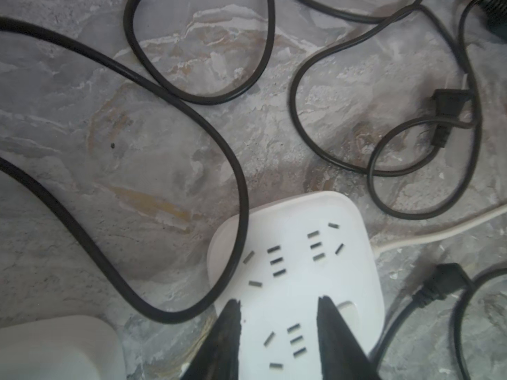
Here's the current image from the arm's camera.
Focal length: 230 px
Query: To help someone find the black plug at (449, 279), should I tell them to look left of the white power strip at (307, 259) in the image?
Result: no
Query: If the gripper pushed the black plug sideways away from itself, which way would the black plug slide, right or left, from the camera's view?
Result: right
